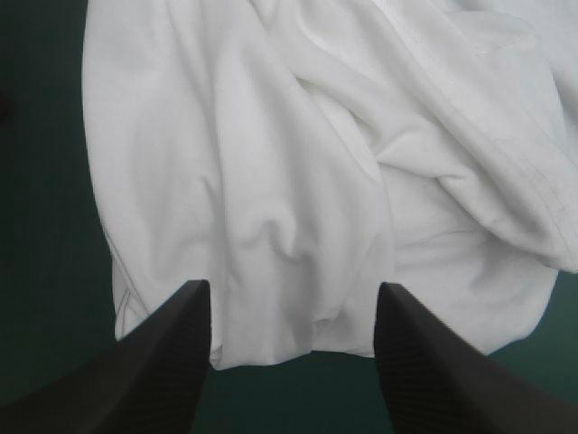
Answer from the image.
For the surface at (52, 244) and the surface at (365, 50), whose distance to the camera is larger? The surface at (52, 244)
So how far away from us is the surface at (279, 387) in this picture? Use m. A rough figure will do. 0.25m
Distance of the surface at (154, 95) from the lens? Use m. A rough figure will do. 0.25m
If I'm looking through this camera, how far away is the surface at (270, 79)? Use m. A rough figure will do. 0.24m
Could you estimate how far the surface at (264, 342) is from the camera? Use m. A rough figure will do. 0.23m
